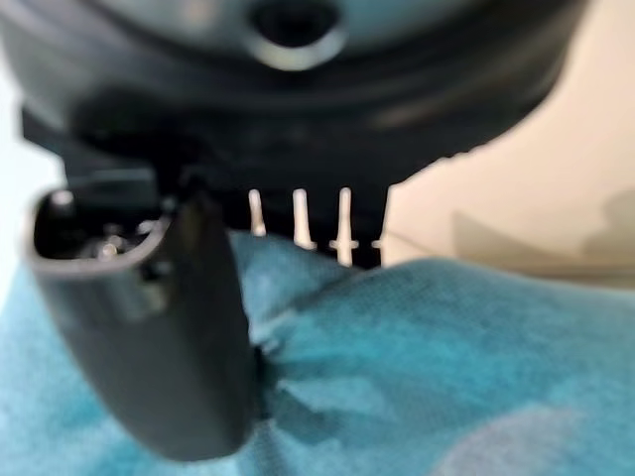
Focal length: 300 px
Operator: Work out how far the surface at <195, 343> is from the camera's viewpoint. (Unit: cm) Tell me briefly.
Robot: It's about 6.8 centimeters away.
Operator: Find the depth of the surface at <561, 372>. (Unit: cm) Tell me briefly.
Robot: Close to 8.5 centimeters.
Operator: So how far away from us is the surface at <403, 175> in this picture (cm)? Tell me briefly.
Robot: Approximately 7.1 centimeters.
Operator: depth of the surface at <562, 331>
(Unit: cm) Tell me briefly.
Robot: Close to 8.7 centimeters.
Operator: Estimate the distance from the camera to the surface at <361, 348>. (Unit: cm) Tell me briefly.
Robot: Approximately 9.7 centimeters.
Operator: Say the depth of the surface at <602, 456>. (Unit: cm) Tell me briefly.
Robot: 7.4 centimeters.
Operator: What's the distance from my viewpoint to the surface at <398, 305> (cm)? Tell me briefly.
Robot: About 9.4 centimeters.
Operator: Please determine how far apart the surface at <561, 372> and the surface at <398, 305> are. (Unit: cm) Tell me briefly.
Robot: approx 4.8 centimeters
